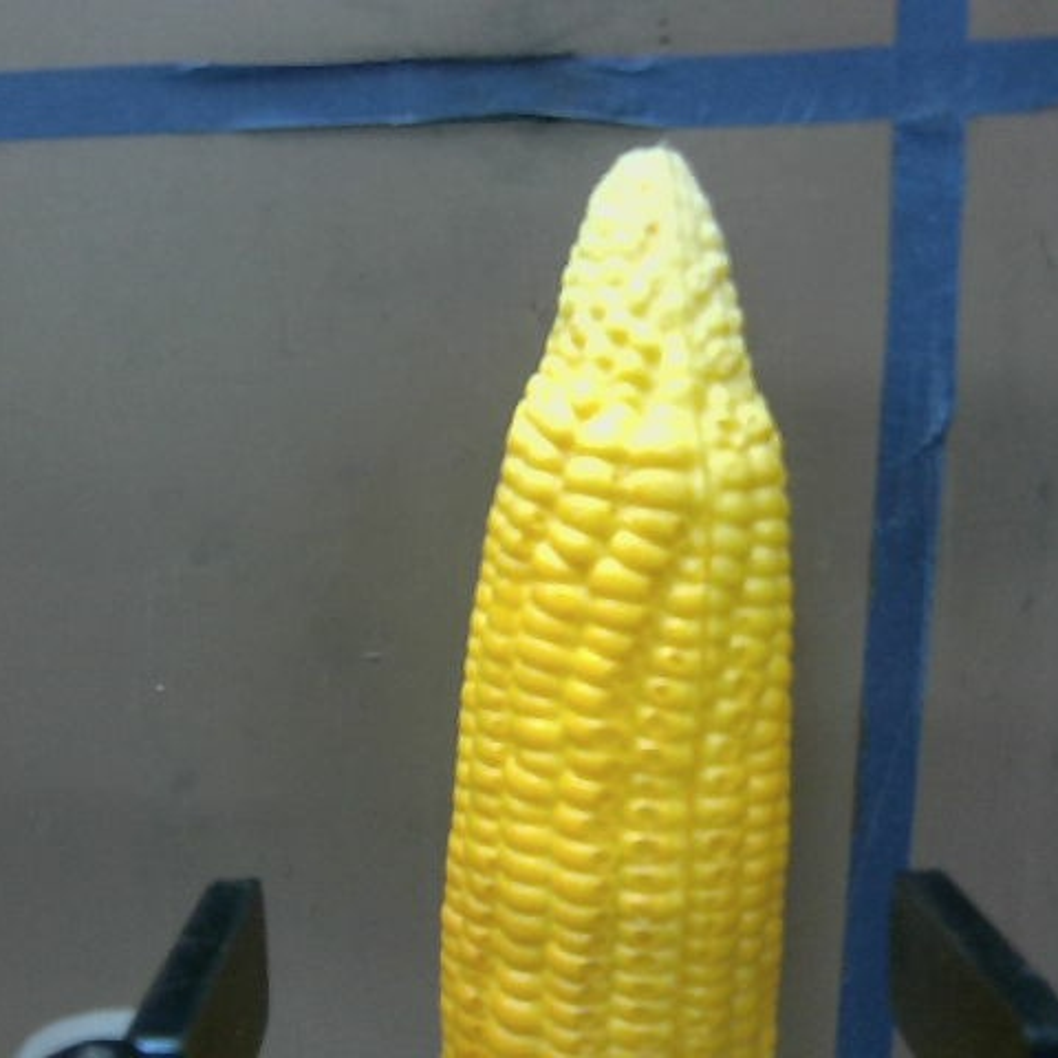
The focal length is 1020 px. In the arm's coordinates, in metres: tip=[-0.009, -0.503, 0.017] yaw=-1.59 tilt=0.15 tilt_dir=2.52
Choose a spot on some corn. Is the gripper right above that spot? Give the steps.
Corn: pixel (618, 838)
Spot straight below the gripper: (567, 898)
Error right in the picture ≈ 0.006 m
Error up in the picture ≈ 0.026 m
Picture right, in the arm's axes = (cos(yaw), sin(yaw)) = (cos(-1.59), sin(-1.59)) = (-0.019, -1.000)
Picture up, in the arm's axes = (-sin(yaw), cos(yaw)) = (1.000, -0.019)
Move = error right * picture right + error up * picture up = 0.006 * (-0.019, -1.000) + 0.026 * (1.000, -0.019) = (0.026, -0.006) m
Target = tip + move = (-0.009, -0.503) + (0.026, -0.006) = (0.017, -0.509) m
Distance to move = sqrt(0.026^2 + (-0.006)^2) = 0.027 m
Lined up (within 0.02 m)? 0.027 >= 0.02, so no
